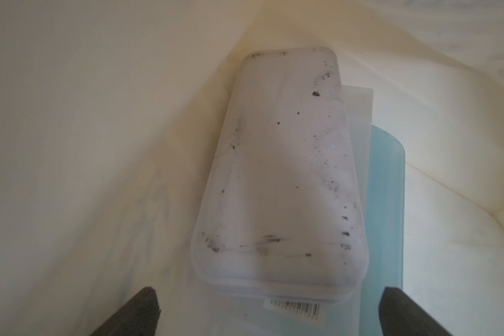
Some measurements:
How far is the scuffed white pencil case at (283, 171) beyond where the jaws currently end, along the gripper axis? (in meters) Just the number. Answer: 0.042
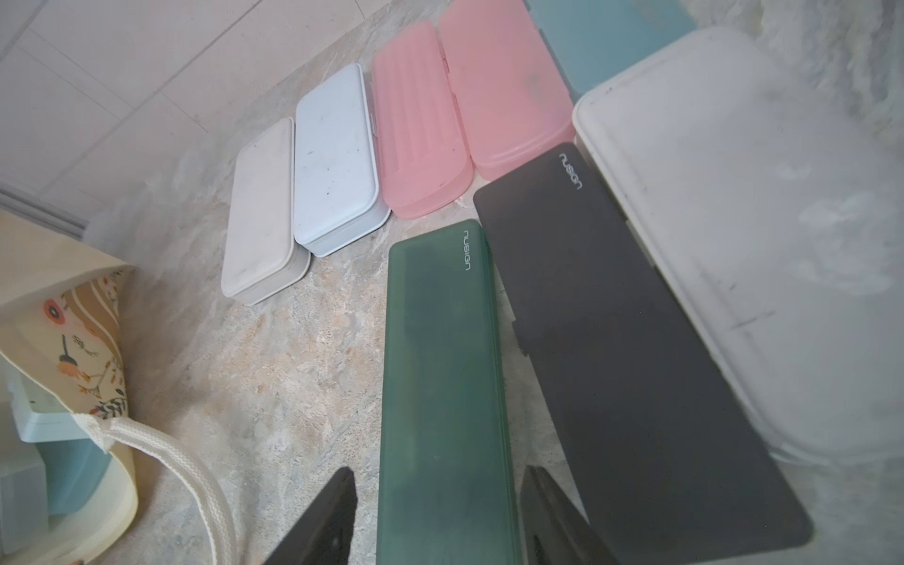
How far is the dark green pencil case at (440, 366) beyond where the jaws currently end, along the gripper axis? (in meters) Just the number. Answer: 0.079
